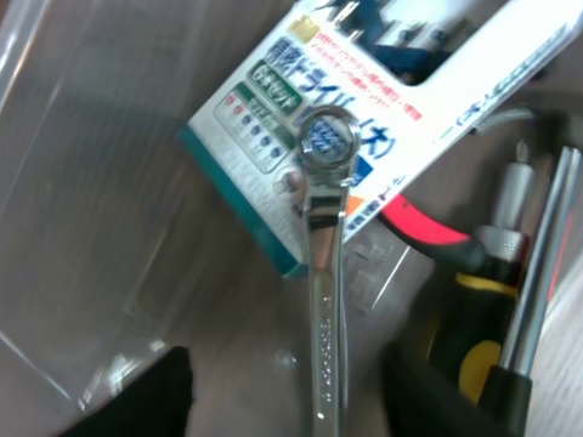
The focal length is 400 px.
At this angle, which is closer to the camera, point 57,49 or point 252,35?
point 252,35

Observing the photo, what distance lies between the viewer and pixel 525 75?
0.123 meters

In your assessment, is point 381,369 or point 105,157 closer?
point 381,369

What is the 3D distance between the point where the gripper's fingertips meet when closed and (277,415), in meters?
0.107

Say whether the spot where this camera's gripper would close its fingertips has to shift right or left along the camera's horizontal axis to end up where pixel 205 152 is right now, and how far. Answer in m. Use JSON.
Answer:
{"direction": "left", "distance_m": 0.034}

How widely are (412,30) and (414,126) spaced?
0.120 feet

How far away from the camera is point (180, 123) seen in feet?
0.649

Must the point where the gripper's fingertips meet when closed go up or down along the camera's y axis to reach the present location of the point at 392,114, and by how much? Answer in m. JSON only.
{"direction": "up", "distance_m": 0.068}

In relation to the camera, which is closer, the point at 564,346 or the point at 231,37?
the point at 564,346

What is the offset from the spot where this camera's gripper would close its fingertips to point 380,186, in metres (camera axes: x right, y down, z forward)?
(0.030, -0.044, 0.035)

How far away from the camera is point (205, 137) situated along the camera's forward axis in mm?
160

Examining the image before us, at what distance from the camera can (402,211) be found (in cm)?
13.5

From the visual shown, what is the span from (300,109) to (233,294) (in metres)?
0.094

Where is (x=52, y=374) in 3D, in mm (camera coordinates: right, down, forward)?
(-132, 86, 216)

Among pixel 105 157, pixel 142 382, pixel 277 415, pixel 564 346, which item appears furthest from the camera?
pixel 105 157

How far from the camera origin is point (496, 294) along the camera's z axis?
0.132m

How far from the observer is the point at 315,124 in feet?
0.450

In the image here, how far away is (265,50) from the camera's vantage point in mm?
154

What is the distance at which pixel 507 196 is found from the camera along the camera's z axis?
0.476 feet

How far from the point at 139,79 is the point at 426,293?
0.175 meters

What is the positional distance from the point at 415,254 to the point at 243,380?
0.100 meters

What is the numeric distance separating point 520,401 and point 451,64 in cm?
10.7

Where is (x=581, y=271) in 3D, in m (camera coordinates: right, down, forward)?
(0.115, 0.021, 0.154)

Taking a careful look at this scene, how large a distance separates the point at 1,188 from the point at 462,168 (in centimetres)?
24.5

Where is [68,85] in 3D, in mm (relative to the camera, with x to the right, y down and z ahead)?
(-122, -73, 215)

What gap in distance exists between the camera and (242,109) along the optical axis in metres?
0.155

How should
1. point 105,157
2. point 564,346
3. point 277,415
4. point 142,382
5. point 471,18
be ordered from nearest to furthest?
point 142,382 < point 471,18 < point 564,346 < point 277,415 < point 105,157
